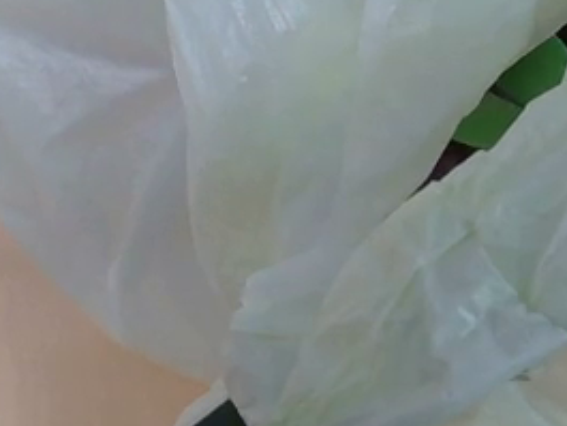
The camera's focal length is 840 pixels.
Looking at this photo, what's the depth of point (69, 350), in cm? about 24.6 centimeters
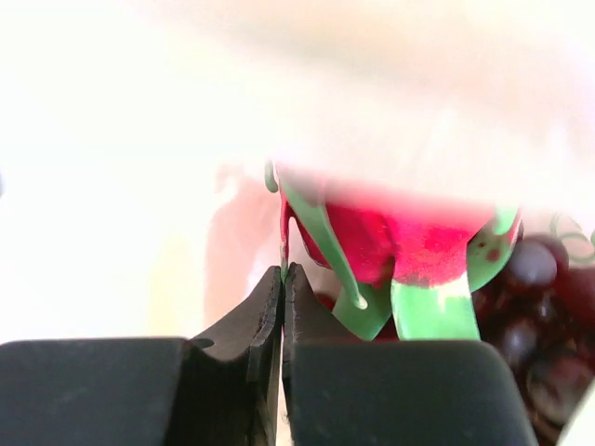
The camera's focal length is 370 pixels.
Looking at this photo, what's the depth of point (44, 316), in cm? about 21.1 centimeters
